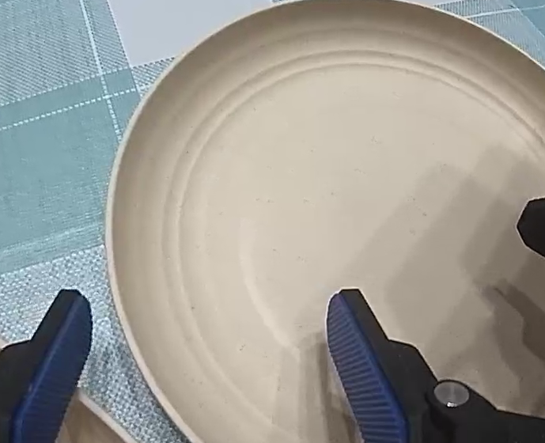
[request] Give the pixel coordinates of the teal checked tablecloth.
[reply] (25, 90)
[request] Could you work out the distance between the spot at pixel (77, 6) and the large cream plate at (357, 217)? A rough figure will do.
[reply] Approximately 164mm.
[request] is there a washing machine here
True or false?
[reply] False.
